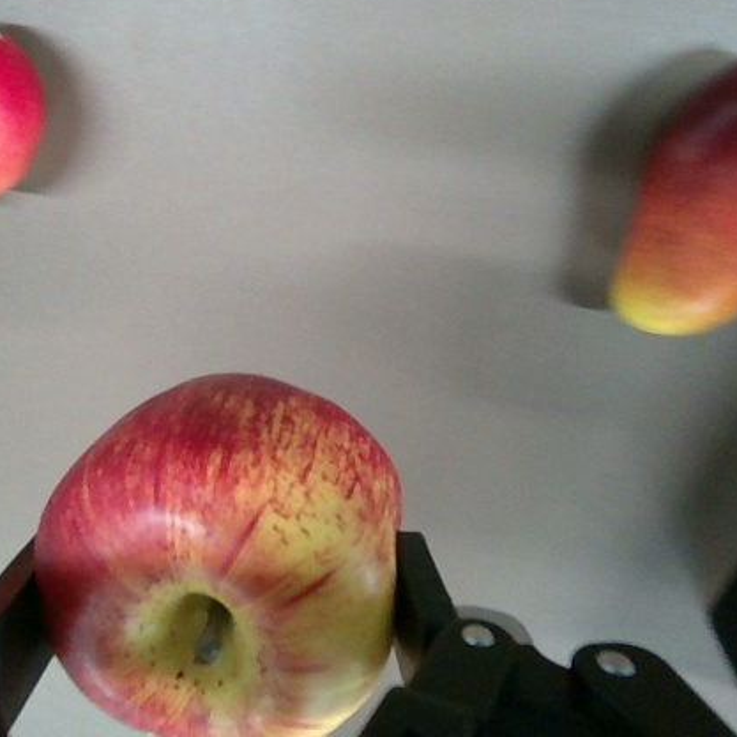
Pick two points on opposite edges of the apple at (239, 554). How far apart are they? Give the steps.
Real size ~ 6.8 cm
Opposite edges: (36, 554), (395, 554)
Apparent size = 395 - 36 = 359 px
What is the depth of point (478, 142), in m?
0.318
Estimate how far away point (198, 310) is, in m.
0.365
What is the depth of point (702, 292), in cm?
28.2
